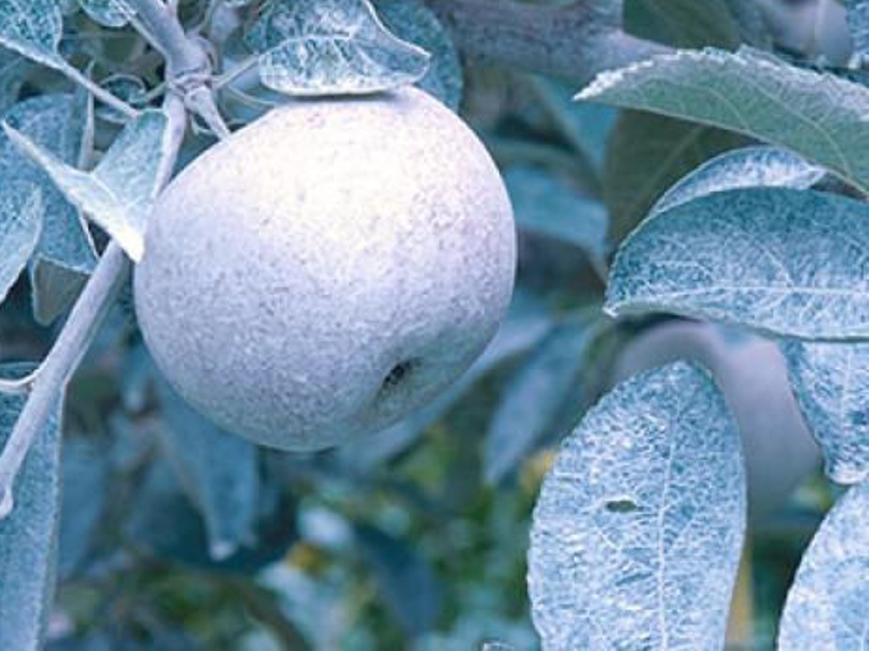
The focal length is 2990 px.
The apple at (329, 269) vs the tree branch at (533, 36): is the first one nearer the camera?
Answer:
yes
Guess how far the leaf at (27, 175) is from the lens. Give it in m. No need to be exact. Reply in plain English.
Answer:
The leaf at (27, 175) appears at a camera distance of 0.65 m.
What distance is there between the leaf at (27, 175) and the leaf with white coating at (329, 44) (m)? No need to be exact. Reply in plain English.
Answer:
From the leaf at (27, 175) to the leaf with white coating at (329, 44) it is 0.08 m.
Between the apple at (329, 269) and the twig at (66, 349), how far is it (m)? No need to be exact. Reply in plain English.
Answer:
Going straight from the twig at (66, 349) to the apple at (329, 269) covers 0.06 m.
